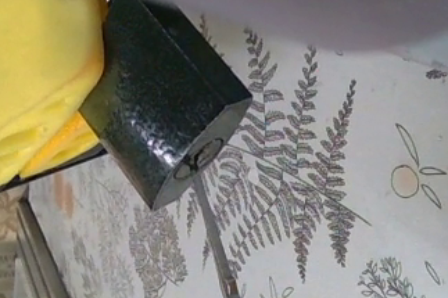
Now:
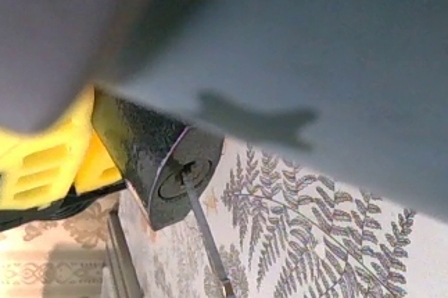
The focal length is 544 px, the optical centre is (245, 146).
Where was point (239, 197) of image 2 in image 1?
hidden
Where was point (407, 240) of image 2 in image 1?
[343, 142]
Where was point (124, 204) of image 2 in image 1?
[34, 187]
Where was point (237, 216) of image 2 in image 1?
hidden
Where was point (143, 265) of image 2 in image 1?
[60, 245]
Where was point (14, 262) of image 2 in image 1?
out of view
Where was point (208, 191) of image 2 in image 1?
hidden
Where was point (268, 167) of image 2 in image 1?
hidden
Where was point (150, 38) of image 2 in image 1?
moved
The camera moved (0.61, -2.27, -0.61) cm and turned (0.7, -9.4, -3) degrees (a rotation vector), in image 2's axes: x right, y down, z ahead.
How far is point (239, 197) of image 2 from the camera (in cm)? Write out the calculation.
Same point in image 1: hidden, so can't triangulate
Depth ≈ 26.5 cm
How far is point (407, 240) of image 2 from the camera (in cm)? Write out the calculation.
Same point in image 1: (343, 142)
Lens distortion: small
Corrected for the turn = (343, 142) rotated by (-0.7, 9.4, 3) degrees = (439, 156)
Parallax in y = 156 − 240 = -84 px
Pixels from centre = 156 − 146 = 10 px
Depth = (focal length × move down − pixels from centre × move ahead) / parallax = (544 × (-2.27) − 10 × (-0.61)) / (-84) = (-1234.88 − (-6.1)) / (-84) = -1228.78 / (-84) = 14.6 cm
